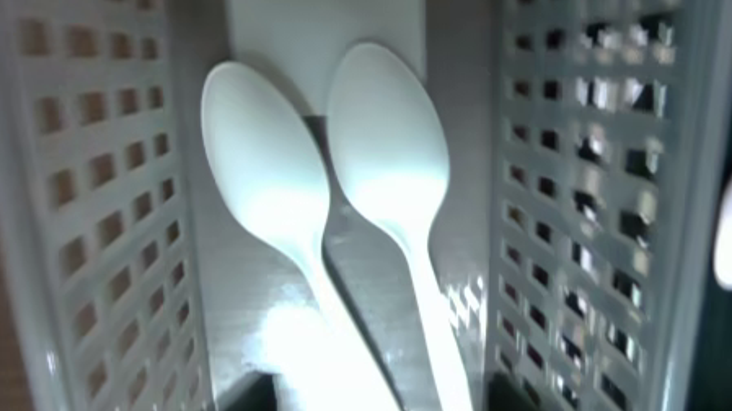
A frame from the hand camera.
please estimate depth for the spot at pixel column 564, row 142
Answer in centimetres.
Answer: 13.9
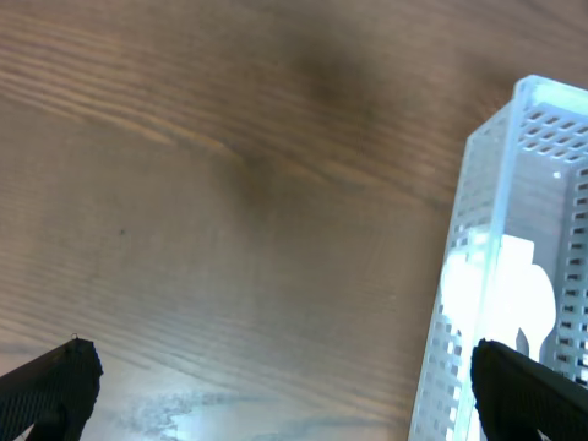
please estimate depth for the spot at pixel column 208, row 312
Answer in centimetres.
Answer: 31.5
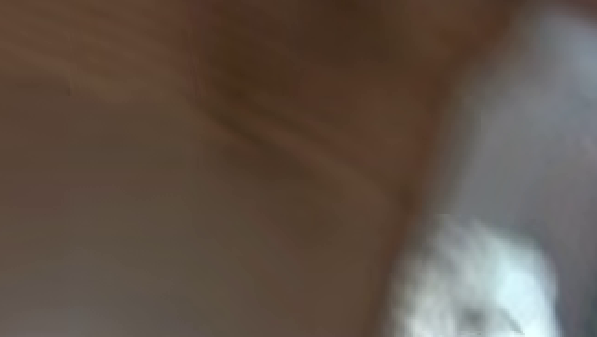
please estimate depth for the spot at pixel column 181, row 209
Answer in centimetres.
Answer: 34.4
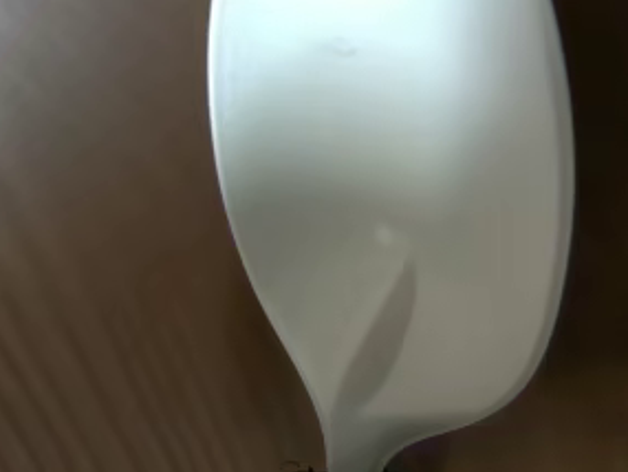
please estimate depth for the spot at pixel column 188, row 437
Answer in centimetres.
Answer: 10.8
